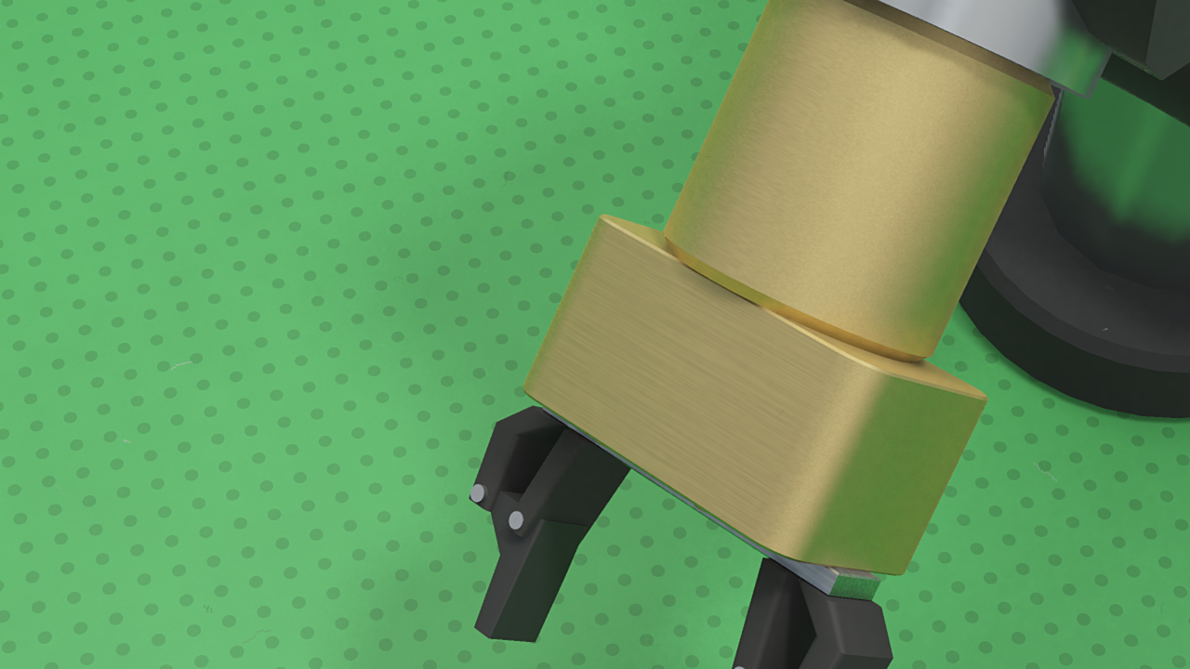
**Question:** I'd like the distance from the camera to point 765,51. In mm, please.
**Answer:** approx. 540 mm

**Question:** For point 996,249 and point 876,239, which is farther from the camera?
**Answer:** point 996,249

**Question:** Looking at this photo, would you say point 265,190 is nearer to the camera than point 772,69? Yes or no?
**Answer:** no

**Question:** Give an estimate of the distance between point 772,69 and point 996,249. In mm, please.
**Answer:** approx. 274 mm

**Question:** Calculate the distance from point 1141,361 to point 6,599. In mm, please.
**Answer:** approx. 370 mm

